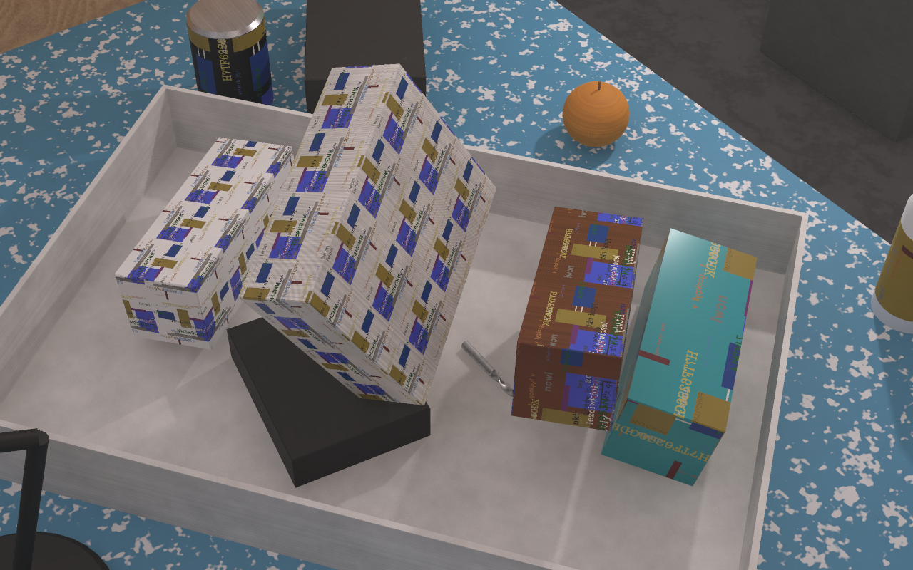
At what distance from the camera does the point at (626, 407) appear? Approx. 93.4 cm
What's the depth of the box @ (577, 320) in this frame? Approx. 91.4 cm
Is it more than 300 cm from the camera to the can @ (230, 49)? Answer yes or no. No
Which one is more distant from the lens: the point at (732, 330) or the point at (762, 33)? The point at (762, 33)
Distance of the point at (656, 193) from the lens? Approx. 111.2 cm
